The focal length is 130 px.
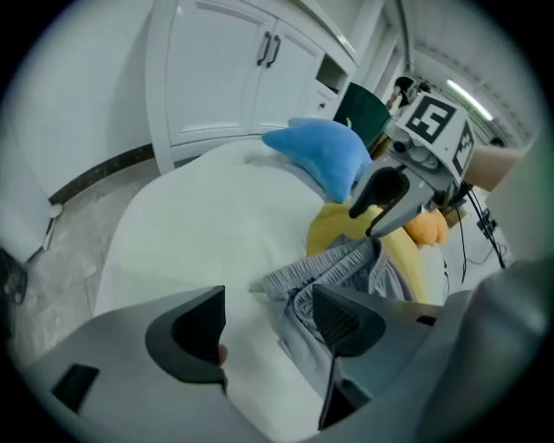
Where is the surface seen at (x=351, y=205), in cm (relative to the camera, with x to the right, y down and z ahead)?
(12.2, -2.6, 19.3)

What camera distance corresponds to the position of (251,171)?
1.057 ft

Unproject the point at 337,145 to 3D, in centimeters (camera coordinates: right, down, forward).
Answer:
(14.7, -17.9, 26.6)

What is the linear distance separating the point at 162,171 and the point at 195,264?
15.49 inches

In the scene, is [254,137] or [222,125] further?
[254,137]

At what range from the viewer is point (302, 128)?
29.0 cm

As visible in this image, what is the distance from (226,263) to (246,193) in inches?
6.11

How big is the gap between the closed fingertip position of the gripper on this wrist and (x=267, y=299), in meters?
0.050

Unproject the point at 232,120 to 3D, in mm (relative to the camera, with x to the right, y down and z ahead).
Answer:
(-147, -351, 376)

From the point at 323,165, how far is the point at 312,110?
518mm

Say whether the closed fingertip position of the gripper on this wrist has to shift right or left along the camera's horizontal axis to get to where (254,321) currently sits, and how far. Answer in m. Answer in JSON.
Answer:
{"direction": "left", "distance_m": 0.030}

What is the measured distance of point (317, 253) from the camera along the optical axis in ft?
0.652

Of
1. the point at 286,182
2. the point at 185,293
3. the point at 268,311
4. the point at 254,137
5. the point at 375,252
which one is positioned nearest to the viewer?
the point at 185,293

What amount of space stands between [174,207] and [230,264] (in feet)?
0.449

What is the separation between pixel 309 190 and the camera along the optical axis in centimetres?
31.0

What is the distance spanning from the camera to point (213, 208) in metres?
0.217

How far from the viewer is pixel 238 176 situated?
30.0 cm

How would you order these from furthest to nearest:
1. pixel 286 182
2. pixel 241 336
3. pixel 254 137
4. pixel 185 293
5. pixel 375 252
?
1. pixel 254 137
2. pixel 286 182
3. pixel 375 252
4. pixel 241 336
5. pixel 185 293

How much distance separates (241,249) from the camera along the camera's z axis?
0.186 m

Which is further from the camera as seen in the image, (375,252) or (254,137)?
(254,137)

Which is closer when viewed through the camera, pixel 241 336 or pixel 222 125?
pixel 241 336

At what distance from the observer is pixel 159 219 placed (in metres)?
0.163

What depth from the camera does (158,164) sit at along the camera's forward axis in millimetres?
313

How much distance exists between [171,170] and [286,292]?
492mm

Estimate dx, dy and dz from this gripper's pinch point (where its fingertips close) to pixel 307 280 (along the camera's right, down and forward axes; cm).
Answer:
(3.2, 2.0, 4.1)

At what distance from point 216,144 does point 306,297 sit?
1.664ft

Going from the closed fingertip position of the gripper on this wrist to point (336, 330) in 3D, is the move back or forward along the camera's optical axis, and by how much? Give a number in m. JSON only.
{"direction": "back", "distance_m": 0.051}
